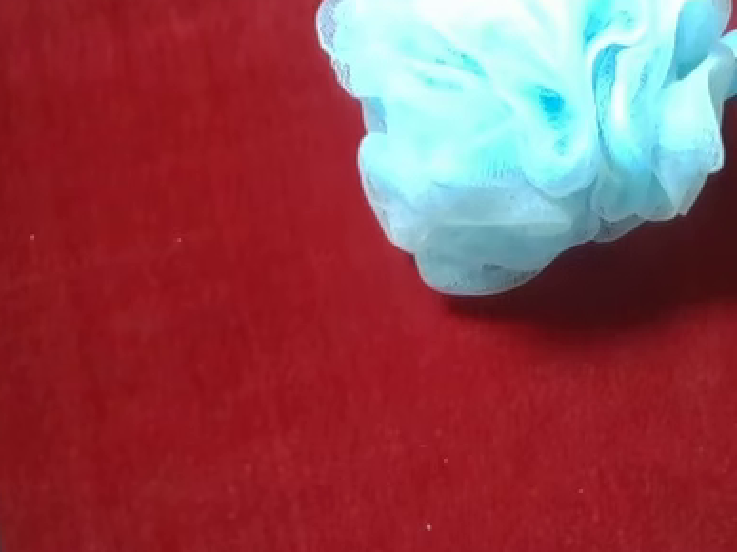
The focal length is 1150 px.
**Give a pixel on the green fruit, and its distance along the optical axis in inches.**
I can't tell, because I don't see any green fruit.

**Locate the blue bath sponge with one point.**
(539, 73)

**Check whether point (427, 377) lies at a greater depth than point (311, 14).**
no

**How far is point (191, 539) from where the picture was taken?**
Roughly 14.6 in from the viewpoint.

